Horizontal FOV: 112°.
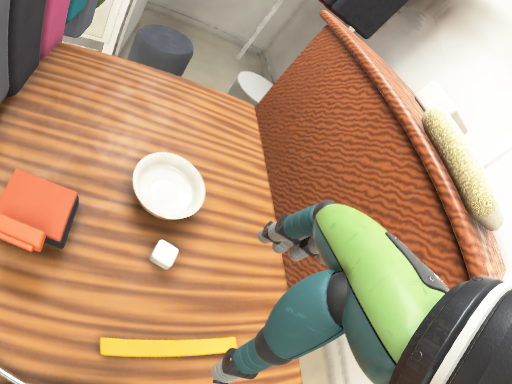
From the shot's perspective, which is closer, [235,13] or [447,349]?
[447,349]

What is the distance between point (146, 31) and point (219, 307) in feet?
4.418

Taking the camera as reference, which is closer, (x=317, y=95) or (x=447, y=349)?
(x=447, y=349)

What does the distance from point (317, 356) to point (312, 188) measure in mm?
1129

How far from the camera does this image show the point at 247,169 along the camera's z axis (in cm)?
51.4

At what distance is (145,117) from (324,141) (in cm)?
49.2

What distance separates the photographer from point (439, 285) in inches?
2.82

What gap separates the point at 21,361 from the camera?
156mm

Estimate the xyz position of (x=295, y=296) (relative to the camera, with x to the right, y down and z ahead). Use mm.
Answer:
(16, 41, 97)

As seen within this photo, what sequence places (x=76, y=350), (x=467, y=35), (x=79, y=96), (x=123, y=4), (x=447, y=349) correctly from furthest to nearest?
(x=123, y=4)
(x=467, y=35)
(x=79, y=96)
(x=76, y=350)
(x=447, y=349)

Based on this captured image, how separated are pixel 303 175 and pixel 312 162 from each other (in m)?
0.049

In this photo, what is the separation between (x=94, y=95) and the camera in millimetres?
386

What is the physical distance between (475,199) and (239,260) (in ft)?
1.360

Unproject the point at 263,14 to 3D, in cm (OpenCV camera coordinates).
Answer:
(8.4, -198.9, 245.7)

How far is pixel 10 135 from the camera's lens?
260mm

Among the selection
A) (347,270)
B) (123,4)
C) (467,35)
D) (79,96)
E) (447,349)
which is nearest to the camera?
(447,349)

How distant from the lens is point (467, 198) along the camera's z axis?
35.0 cm

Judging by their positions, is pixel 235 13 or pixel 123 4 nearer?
pixel 123 4

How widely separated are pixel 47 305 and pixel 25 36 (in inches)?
15.25

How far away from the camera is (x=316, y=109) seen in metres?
0.775

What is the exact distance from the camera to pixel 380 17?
42.10 inches

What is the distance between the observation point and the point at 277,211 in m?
0.844

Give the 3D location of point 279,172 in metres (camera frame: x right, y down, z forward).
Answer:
(0.079, -0.066, 0.877)
